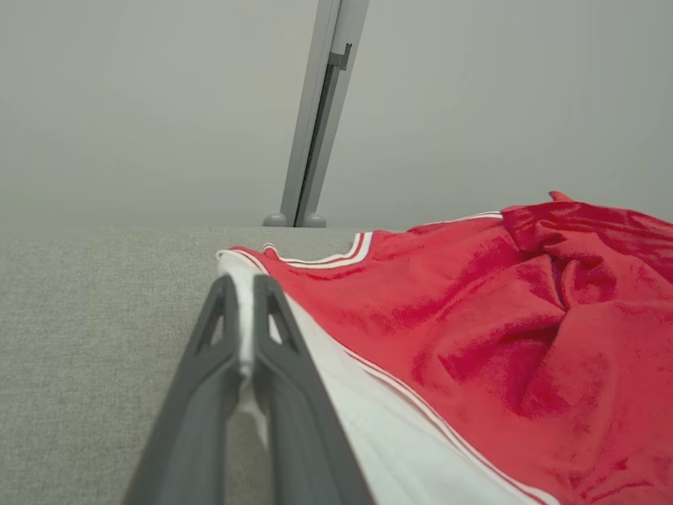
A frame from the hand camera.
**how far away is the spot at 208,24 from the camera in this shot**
520 mm

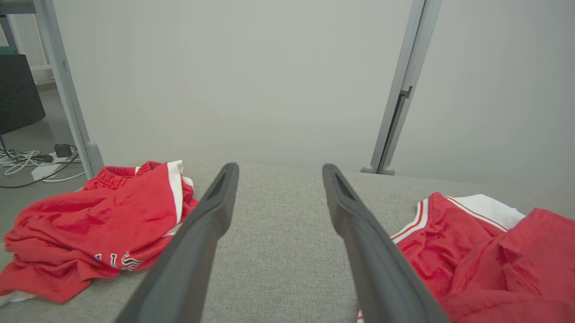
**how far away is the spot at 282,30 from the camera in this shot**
570 mm

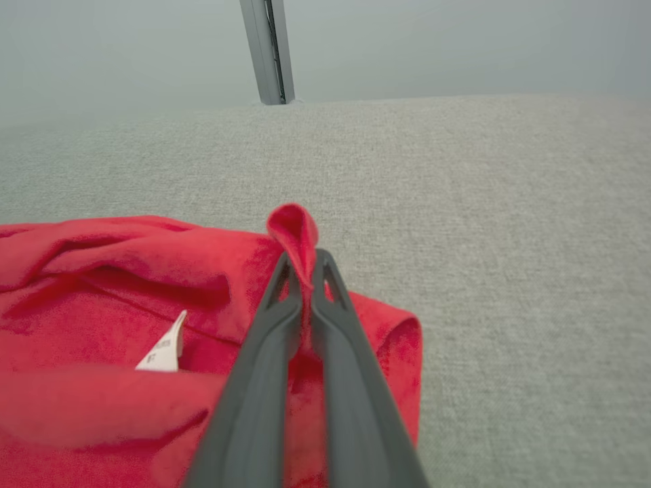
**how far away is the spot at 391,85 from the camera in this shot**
548 mm

